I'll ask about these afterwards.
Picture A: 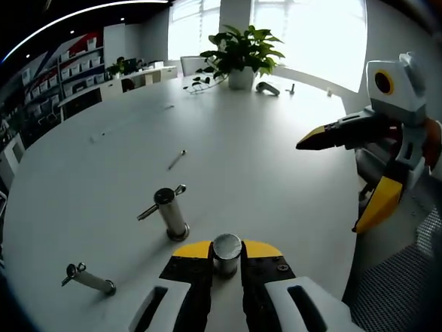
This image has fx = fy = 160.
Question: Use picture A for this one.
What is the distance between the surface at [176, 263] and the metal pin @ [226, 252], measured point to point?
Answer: Straight-line distance, the surface at [176, 263] to the metal pin @ [226, 252]: 3.7 cm.

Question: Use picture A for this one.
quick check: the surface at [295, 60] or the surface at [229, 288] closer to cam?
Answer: Comparing how far the surface at [295, 60] and the surface at [229, 288] are from the camera, the nearer is the surface at [229, 288].

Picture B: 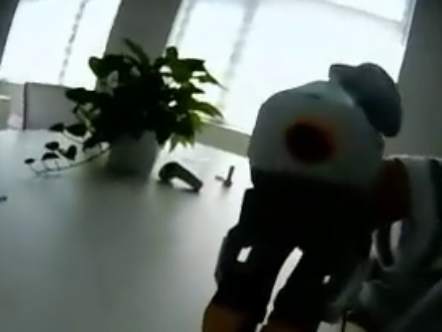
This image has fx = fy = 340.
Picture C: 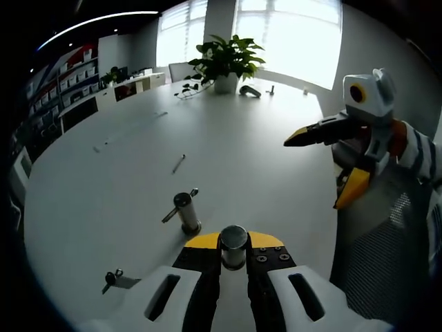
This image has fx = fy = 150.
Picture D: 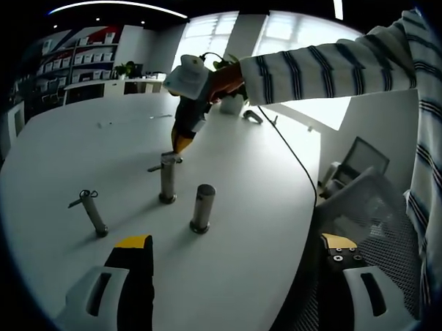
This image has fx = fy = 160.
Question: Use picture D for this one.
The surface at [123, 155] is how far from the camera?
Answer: The range from the camera to the surface at [123, 155] is 27.9 cm.

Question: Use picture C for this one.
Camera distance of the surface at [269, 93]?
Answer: The photo places the surface at [269, 93] at a depth of 87.3 cm.

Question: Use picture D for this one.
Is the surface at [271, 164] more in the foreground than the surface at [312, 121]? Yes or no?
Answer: Yes

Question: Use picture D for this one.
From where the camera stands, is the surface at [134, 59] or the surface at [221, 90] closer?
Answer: In the depth comparison of the surface at [134, 59] and the surface at [221, 90], the closer one is the surface at [221, 90].

